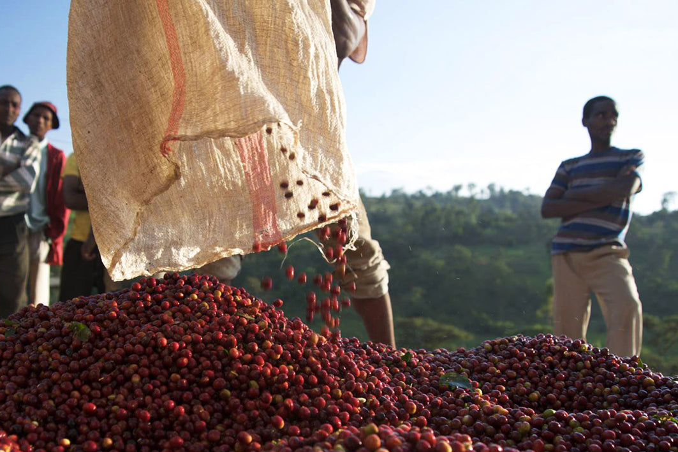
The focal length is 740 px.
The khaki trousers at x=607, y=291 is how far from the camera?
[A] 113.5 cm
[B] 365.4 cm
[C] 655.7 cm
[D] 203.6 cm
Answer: B
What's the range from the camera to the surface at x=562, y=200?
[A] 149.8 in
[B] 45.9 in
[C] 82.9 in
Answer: A
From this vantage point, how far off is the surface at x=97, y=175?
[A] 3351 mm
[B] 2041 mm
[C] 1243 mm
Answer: B
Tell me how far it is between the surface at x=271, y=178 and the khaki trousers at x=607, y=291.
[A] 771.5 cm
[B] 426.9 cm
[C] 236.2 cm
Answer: C
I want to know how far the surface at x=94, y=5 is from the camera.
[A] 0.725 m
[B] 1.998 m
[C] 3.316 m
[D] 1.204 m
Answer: B
